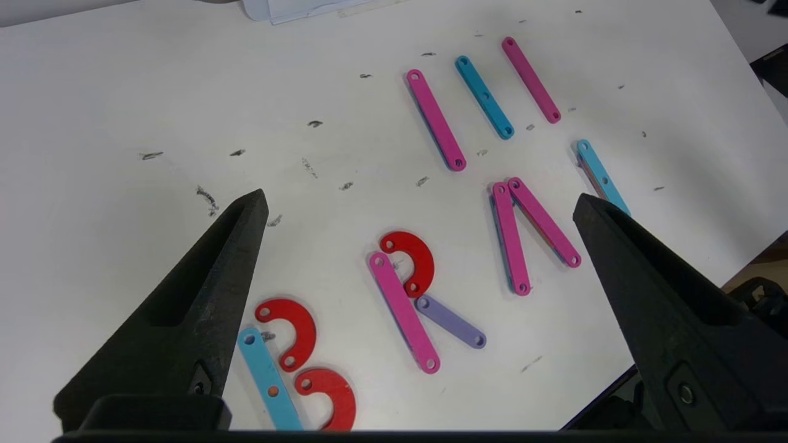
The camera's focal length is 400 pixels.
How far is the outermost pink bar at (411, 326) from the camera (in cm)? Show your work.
Real span: about 13.2 cm
Edges: (374, 253), (434, 372)
Span in the image = sqrt((434 - 374)^2 + (372 - 253)^2) = 133 px
Distance = focal length * real span / span in the image = 400 * 13.2 / 133 = 39.7 cm
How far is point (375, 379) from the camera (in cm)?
38.3
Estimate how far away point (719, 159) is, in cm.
59.3
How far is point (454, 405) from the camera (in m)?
0.399
